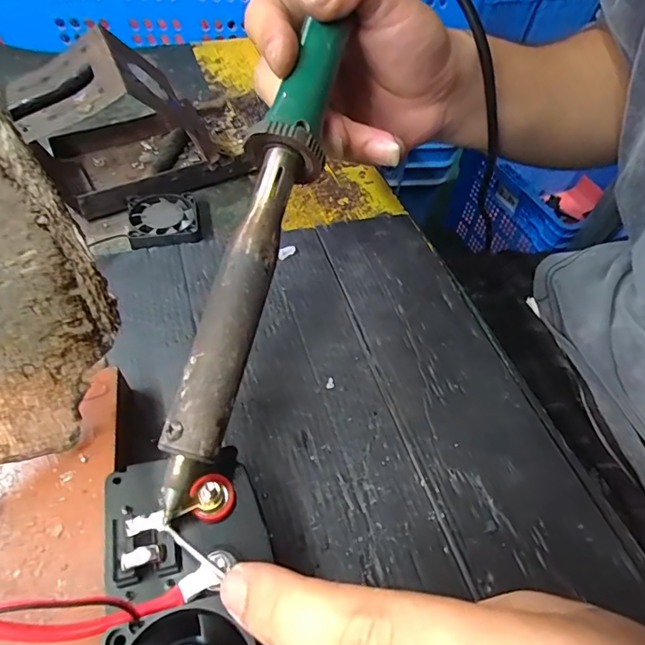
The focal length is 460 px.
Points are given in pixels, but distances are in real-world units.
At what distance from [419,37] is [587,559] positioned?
0.24 m

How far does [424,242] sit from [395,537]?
0.18 m

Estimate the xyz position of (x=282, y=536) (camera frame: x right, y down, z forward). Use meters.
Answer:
(-0.016, 0.085, 0.186)

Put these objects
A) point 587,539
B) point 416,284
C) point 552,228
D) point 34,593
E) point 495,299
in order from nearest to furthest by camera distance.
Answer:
point 34,593, point 587,539, point 416,284, point 495,299, point 552,228

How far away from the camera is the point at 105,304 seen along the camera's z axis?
180 mm

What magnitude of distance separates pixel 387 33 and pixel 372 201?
11.8 centimetres

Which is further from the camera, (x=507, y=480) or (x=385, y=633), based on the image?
(x=507, y=480)

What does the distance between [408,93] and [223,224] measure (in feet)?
0.45

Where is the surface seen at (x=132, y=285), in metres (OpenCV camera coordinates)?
(-0.105, -0.021, 0.256)

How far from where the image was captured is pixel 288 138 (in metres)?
0.18

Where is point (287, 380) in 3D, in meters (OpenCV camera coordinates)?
(-0.017, 0.028, 0.229)

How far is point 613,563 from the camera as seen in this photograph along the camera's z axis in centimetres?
18.5

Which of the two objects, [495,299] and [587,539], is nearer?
[587,539]

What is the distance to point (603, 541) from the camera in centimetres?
19.1

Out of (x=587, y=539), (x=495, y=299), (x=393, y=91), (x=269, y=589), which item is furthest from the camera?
(x=495, y=299)

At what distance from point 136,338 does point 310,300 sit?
92 mm

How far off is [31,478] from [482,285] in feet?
1.27

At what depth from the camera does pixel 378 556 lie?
0.18 m

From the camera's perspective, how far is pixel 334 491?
0.20 m

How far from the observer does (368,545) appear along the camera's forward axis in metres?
0.19

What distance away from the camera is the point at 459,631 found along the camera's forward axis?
0.10m

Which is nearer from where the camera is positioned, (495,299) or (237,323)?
(237,323)

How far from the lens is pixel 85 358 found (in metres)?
0.18
